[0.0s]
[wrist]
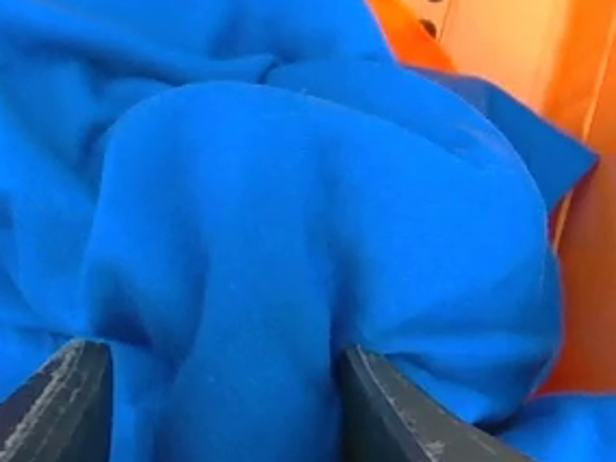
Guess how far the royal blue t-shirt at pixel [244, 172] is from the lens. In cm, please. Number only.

14.4

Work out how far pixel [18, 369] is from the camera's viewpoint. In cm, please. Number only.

16.1

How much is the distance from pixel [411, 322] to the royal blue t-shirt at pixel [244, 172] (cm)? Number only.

3.9

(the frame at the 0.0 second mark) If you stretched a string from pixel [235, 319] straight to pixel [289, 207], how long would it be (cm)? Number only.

2.1

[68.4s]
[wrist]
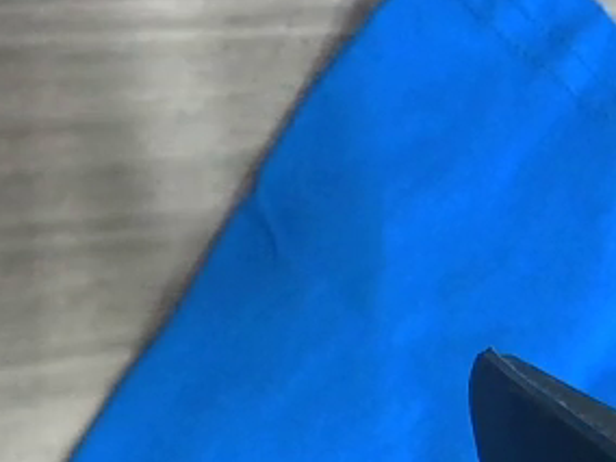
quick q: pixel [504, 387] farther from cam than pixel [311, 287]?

Nope

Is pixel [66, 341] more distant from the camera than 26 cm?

Nope

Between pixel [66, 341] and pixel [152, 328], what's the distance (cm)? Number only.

1.9

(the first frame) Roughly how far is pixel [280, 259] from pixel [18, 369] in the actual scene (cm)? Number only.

5.9

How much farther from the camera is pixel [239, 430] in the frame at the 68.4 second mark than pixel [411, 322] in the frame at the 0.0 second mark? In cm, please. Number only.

4.1

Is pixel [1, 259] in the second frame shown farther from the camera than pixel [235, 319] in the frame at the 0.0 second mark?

Yep

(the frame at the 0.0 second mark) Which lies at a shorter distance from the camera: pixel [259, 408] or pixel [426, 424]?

pixel [426, 424]

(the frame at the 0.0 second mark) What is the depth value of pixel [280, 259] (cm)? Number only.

14.2

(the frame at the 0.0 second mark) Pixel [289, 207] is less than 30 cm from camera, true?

Yep

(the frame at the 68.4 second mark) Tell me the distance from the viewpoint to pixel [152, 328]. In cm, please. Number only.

18.3

